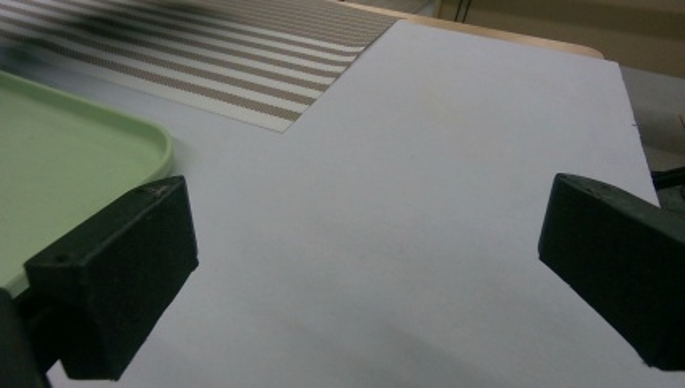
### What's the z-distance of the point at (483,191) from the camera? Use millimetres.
The distance between the lens and the point at (483,191) is 189 millimetres.

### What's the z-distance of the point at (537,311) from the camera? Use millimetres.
The distance between the lens and the point at (537,311) is 139 millimetres.

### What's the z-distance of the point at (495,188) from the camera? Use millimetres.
The distance between the lens and the point at (495,188) is 192 millimetres.

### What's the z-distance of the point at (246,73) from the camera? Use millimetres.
The distance between the lens and the point at (246,73) is 278 millimetres.

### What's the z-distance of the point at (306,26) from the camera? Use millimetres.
The distance between the lens and the point at (306,26) is 361 millimetres.

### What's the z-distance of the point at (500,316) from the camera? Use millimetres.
The distance between the lens and the point at (500,316) is 137 millimetres.

